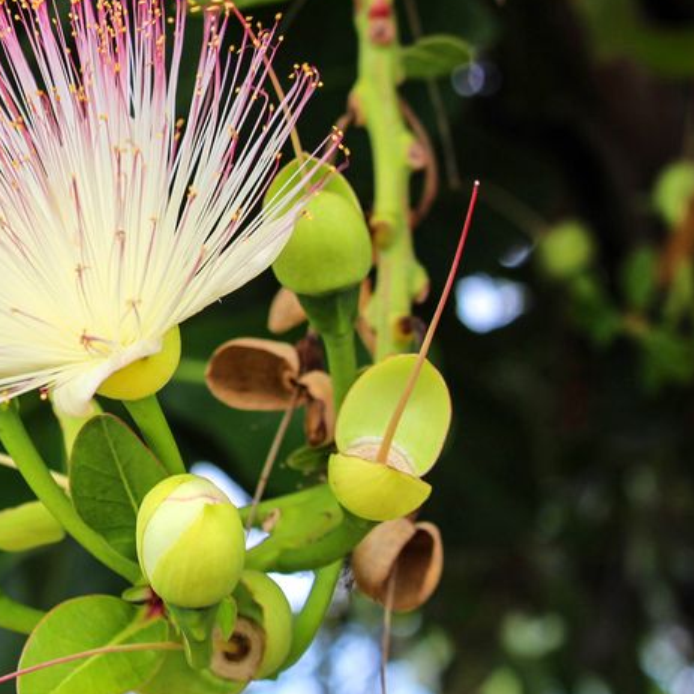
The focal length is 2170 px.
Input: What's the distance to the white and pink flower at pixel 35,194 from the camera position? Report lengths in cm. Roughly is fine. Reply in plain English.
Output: The z-distance from the camera to the white and pink flower at pixel 35,194 is 45 cm.
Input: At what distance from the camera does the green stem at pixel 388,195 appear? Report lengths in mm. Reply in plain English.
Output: The green stem at pixel 388,195 is at a depth of 463 mm.
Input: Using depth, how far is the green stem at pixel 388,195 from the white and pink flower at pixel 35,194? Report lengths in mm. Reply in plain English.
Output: The green stem at pixel 388,195 and the white and pink flower at pixel 35,194 are 76 mm apart.
